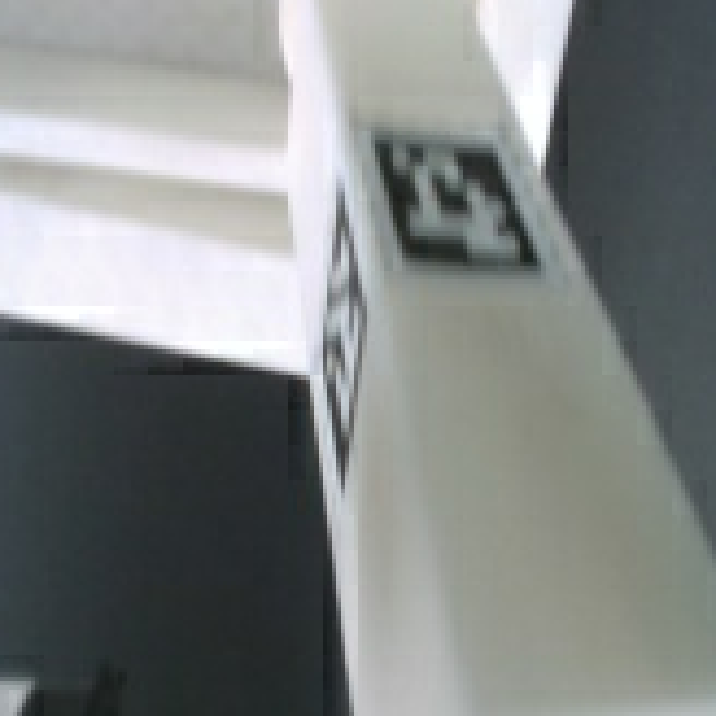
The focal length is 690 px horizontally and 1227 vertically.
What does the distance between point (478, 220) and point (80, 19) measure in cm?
13.0

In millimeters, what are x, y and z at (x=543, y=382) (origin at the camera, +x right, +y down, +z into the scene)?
(22, 2, 82)

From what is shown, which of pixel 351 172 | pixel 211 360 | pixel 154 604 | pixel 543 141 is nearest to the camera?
pixel 351 172

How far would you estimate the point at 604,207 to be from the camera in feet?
0.662

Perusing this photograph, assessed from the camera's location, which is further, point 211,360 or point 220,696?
point 220,696

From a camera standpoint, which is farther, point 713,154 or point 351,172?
point 713,154

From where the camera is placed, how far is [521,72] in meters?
0.160

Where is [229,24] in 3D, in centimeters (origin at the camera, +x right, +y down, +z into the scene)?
(-3.4, -5.0, 18.4)

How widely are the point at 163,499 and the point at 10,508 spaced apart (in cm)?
5.2

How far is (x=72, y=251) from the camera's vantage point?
6.92 inches

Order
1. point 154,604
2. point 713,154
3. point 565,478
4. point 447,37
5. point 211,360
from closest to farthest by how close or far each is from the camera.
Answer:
1. point 565,478
2. point 447,37
3. point 713,154
4. point 211,360
5. point 154,604

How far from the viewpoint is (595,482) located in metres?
0.063

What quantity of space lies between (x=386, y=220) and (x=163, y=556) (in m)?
0.174

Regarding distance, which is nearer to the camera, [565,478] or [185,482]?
[565,478]

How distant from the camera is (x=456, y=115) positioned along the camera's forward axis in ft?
0.374

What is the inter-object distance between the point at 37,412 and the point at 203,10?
3.89 inches

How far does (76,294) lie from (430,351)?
0.416 ft

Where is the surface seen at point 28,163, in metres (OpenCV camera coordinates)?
(-0.081, -0.027, 0.172)

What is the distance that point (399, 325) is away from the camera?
0.084m

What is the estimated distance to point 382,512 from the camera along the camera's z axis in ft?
0.225

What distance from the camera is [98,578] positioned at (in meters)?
0.248

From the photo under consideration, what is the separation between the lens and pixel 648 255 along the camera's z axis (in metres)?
0.207

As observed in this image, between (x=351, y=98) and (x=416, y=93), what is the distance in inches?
0.46
